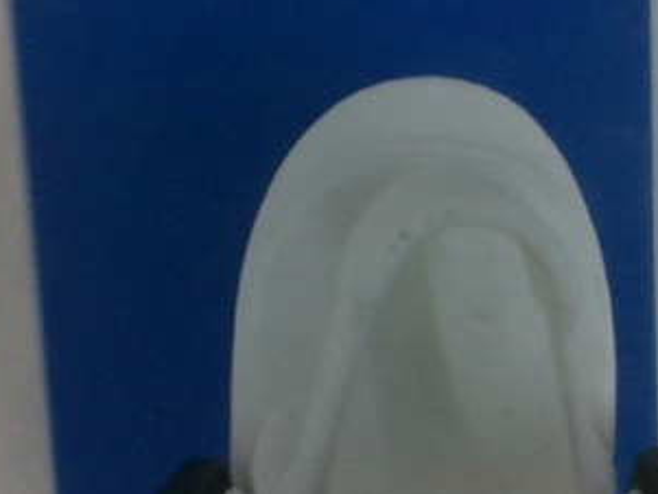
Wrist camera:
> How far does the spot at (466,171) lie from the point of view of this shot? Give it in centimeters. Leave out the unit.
13.9
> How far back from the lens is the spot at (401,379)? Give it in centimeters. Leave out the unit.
12.6
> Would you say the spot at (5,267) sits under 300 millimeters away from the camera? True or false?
true
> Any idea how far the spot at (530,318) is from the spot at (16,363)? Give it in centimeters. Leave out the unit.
8.8
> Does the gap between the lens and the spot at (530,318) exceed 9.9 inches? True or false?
false
